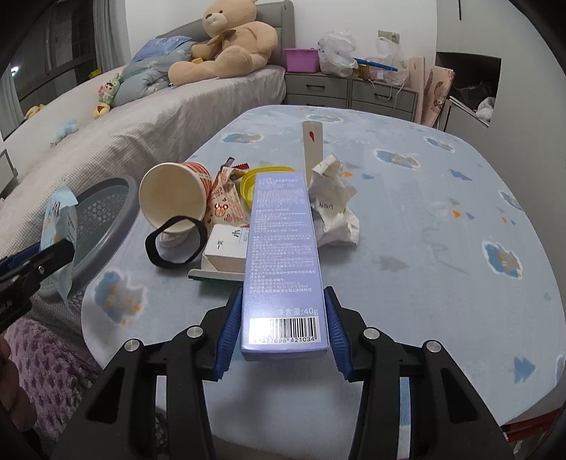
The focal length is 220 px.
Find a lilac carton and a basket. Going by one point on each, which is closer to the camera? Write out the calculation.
Lilac carton: pixel (283, 313), depth ≈ 9.7 cm
Basket: pixel (303, 61), depth ≈ 111.5 cm
Compare the depths: 9.7 < 111.5
Closer: lilac carton
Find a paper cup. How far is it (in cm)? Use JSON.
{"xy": [172, 189], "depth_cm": 18.4}
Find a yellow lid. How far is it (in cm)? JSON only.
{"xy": [248, 181], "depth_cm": 26.2}
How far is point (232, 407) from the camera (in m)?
0.115
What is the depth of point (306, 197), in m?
0.163
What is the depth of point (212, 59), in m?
1.115
